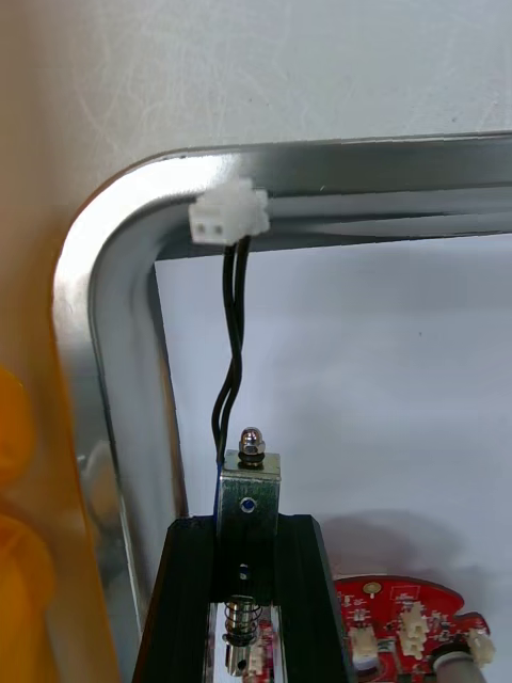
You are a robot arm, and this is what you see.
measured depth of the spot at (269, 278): 5 in.
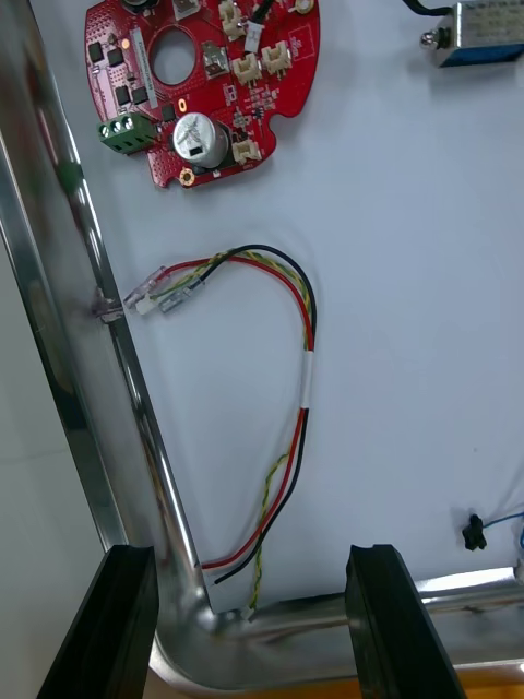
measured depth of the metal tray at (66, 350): 6 in.
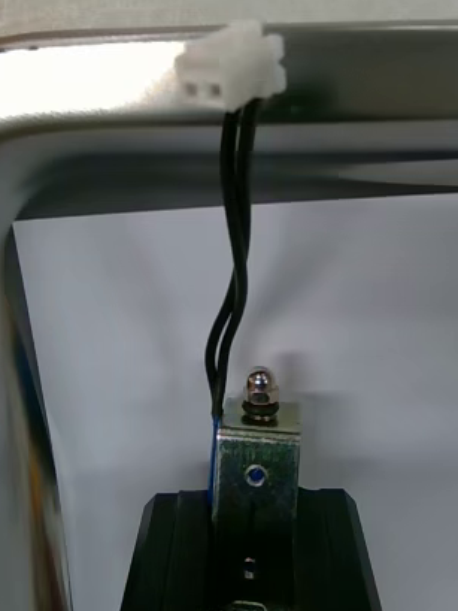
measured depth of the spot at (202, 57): 3 in.
